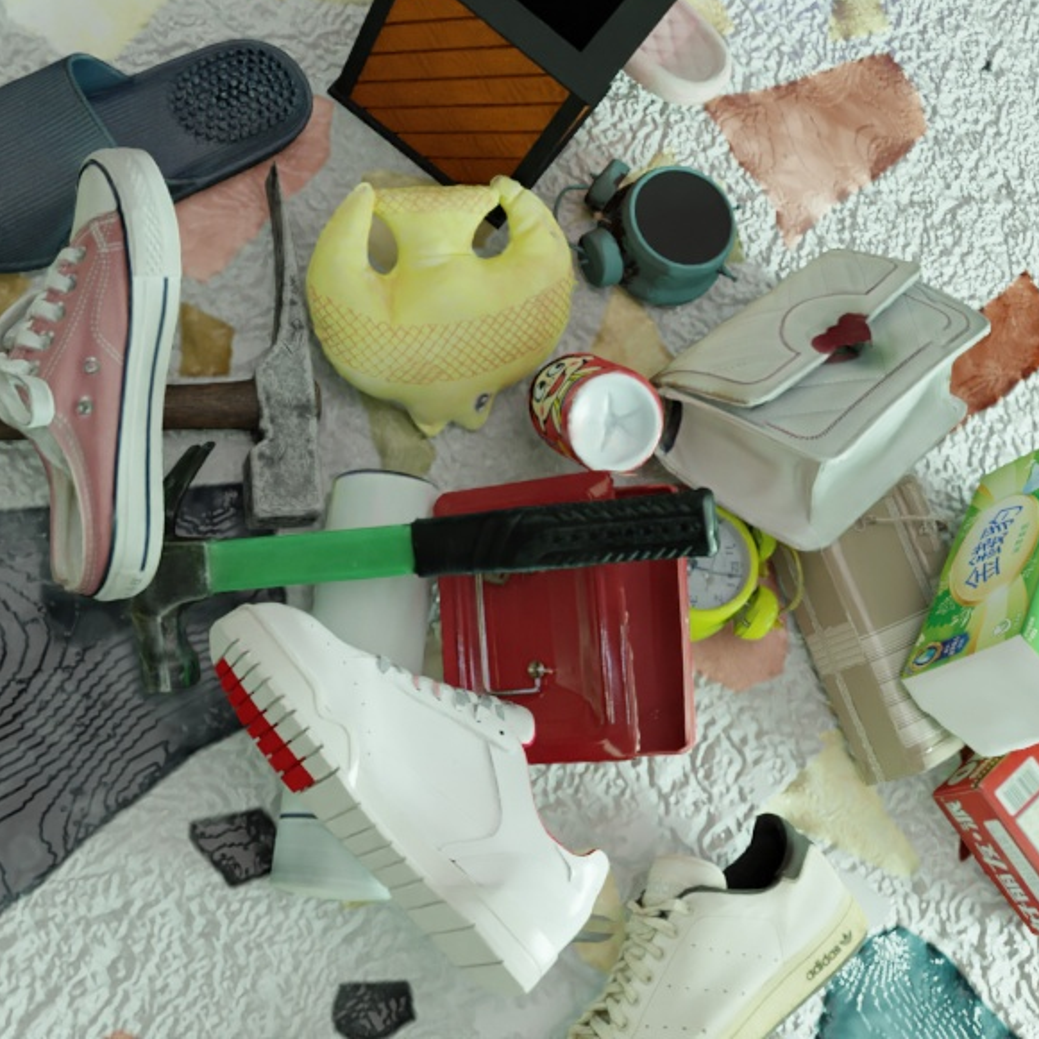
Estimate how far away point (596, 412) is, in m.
0.932
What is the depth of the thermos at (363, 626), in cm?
90.3
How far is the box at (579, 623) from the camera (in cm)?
92.2
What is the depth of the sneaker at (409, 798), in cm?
82.6
